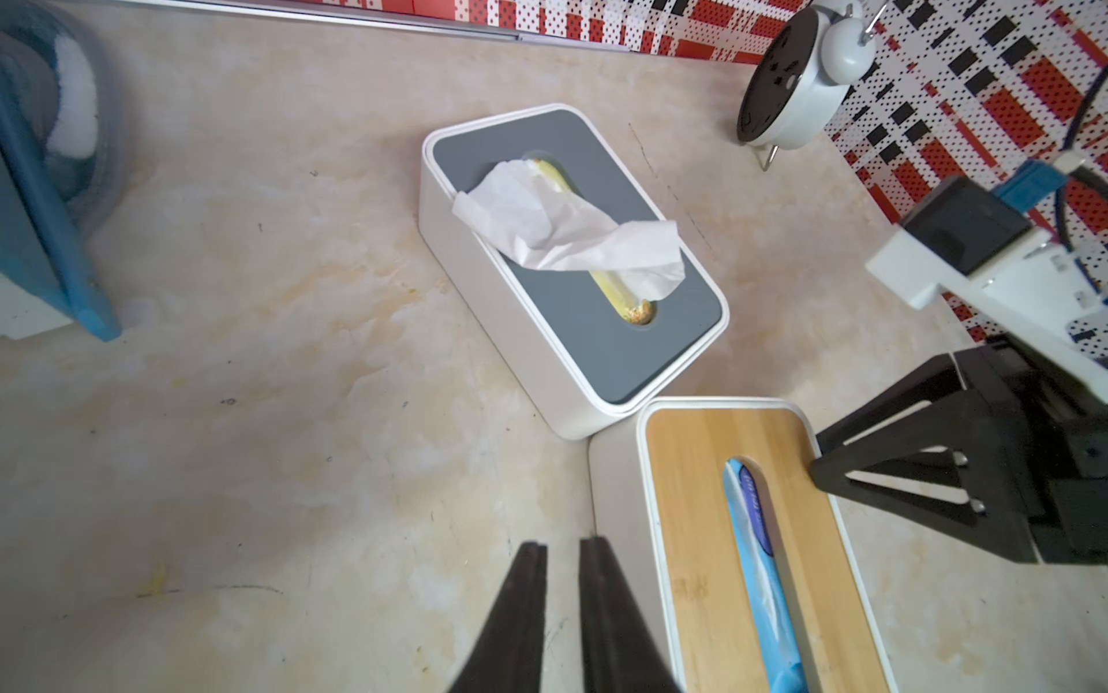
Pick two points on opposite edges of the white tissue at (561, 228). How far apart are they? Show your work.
Physical size ~ 11.4 cm
Opposite edges: (472, 191), (682, 279)
Size in the image = sqrt((682 - 472)**2 + (279 - 191)**2) = 228 px
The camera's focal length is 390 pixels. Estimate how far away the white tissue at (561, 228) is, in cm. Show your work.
Distance from the camera = focal length * physical size / size in the image = 390 * 11.4 / 228 = 19.5 cm
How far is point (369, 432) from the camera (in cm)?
20.1
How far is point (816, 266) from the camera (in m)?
0.41
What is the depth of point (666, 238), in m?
0.17
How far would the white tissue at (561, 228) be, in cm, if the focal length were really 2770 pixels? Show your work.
Distance from the camera = focal length * physical size / size in the image = 2770 * 11.4 / 228 = 138.5 cm
